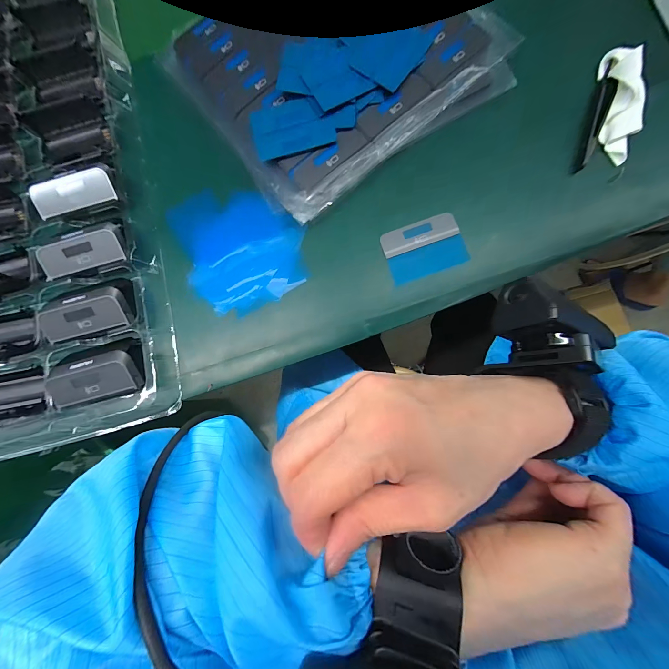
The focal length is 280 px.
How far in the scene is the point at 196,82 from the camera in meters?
0.27

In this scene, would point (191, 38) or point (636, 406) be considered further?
point (191, 38)

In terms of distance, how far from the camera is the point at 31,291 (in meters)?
0.26

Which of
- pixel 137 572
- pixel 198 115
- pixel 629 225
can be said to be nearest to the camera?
pixel 137 572

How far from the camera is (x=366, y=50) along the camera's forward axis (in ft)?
0.84

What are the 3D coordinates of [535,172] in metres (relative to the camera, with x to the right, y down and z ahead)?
(0.191, -0.154, 0.268)

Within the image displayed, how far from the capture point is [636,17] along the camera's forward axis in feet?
0.91

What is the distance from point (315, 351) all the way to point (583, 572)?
201 mm

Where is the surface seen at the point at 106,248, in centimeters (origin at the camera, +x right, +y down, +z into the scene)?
(-20.2, -7.6, 24.9)

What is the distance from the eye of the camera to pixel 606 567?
121 mm

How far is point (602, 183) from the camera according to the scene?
0.26 meters

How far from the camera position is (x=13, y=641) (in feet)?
0.34

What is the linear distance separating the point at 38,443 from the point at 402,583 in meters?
0.32

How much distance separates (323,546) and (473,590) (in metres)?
0.07

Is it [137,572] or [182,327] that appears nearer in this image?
[137,572]

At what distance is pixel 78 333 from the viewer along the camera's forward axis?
0.814ft

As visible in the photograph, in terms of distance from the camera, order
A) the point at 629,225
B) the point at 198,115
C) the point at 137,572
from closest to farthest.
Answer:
the point at 137,572
the point at 629,225
the point at 198,115

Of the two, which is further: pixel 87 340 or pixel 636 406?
pixel 87 340

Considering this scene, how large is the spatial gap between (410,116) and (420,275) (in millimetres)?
147

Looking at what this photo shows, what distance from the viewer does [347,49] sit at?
25.6 centimetres

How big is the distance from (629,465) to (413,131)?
11.36 inches

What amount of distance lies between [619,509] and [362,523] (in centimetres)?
13.3

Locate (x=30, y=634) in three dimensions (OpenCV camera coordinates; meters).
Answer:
(-0.112, 0.110, 0.103)
